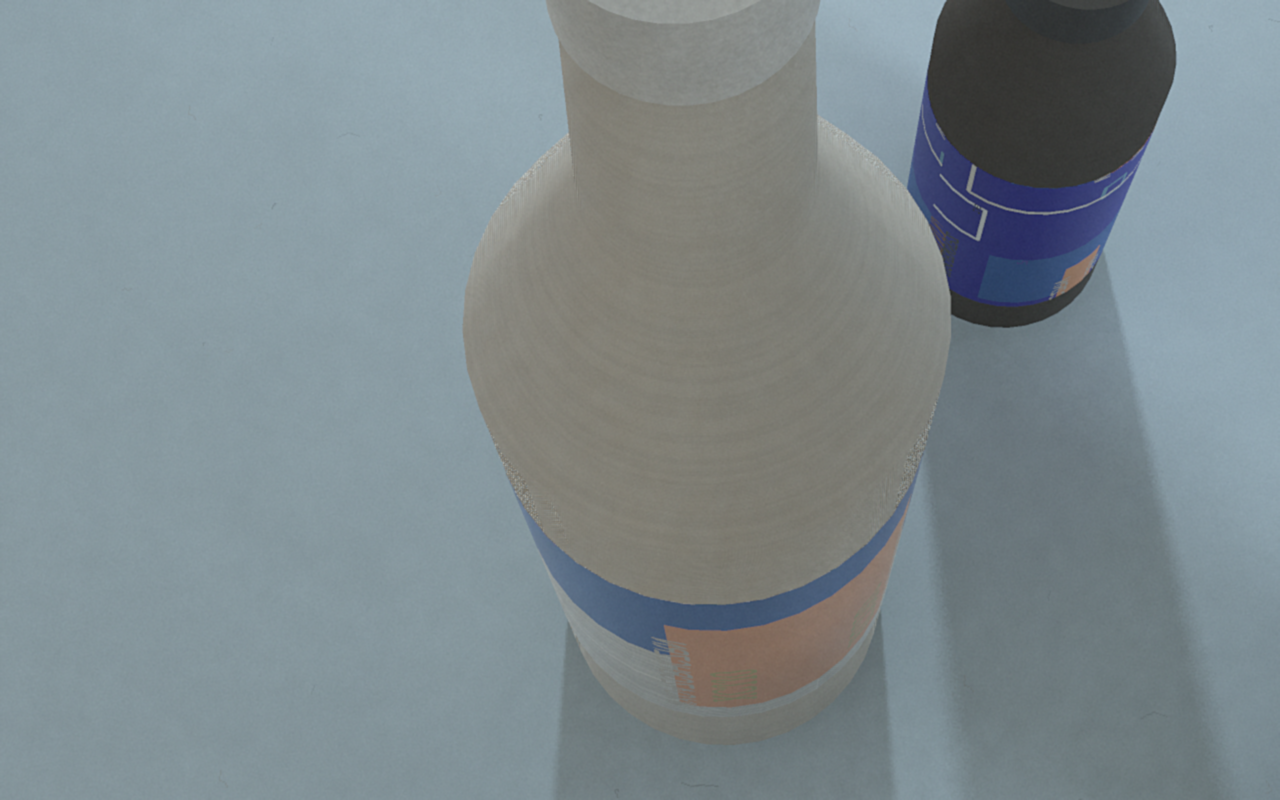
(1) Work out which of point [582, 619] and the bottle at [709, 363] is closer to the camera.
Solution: The bottle at [709, 363]
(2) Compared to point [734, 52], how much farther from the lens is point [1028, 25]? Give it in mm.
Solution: 184 millimetres
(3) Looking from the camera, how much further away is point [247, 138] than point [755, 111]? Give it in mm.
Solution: 314 millimetres
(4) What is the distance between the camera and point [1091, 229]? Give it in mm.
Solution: 447 millimetres
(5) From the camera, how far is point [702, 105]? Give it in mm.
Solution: 207 millimetres
